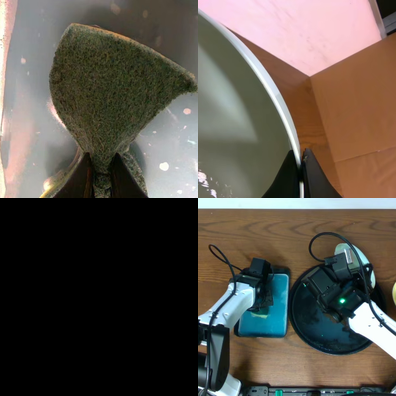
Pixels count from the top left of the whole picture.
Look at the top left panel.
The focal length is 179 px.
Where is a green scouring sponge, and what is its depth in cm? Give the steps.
Position in the image: (111, 94)
Edge pixels: (63, 122), (146, 46)
Span in the image = √((146 - 63)² + (122 - 46)²) = 113 px
Real span ≈ 5.5 cm
Distance from the camera = focal length · real span / span in the image = 179 · 5.5 / 113 = 8.7 cm
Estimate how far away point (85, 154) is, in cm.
8.7
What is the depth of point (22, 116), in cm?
11.4
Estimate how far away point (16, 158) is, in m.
0.122
